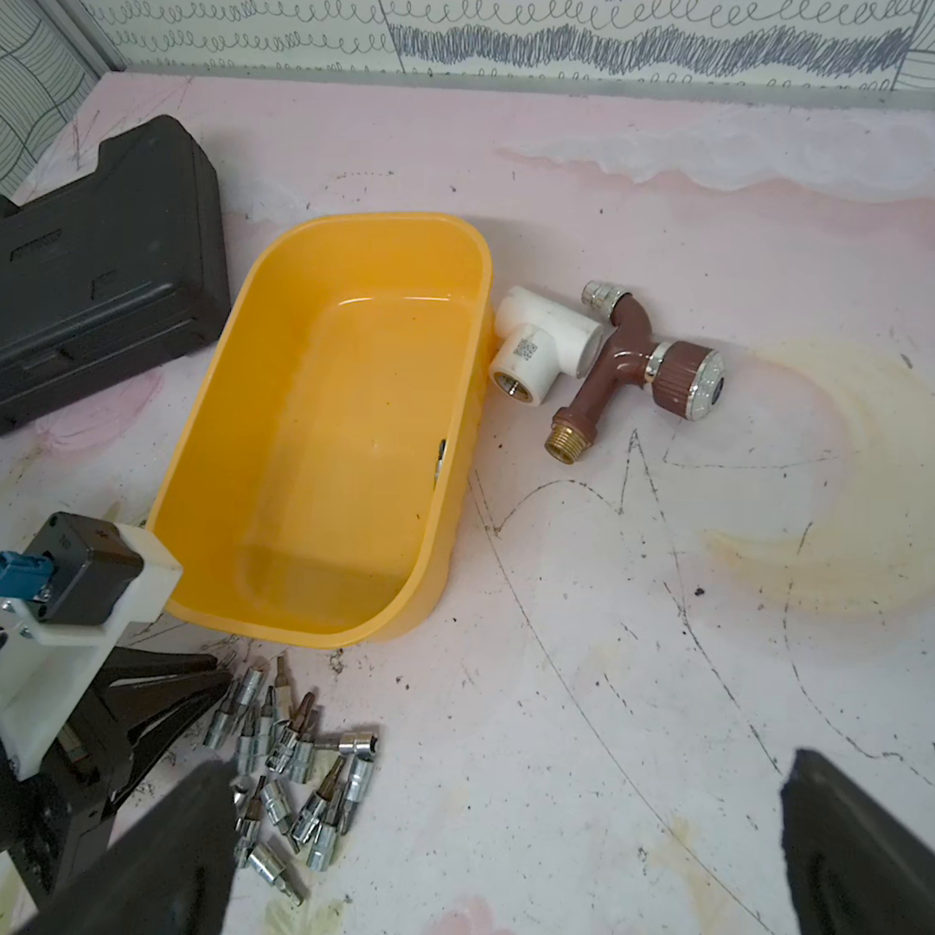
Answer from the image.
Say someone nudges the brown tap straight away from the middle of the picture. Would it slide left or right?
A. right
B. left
A.

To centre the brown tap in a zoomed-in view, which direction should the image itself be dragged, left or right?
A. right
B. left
B.

